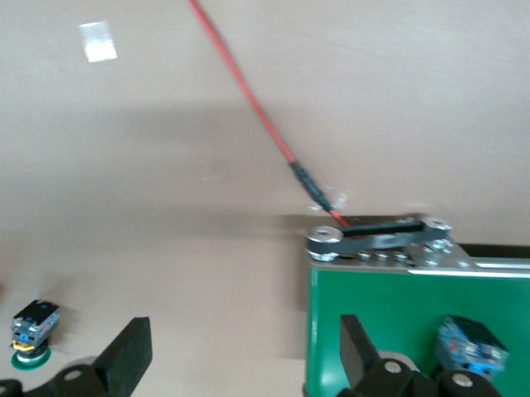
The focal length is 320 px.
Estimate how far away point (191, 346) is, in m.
0.391
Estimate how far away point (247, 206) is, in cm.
31.8
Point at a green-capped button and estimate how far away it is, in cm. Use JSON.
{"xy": [34, 331], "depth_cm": 35.9}
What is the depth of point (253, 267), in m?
0.343
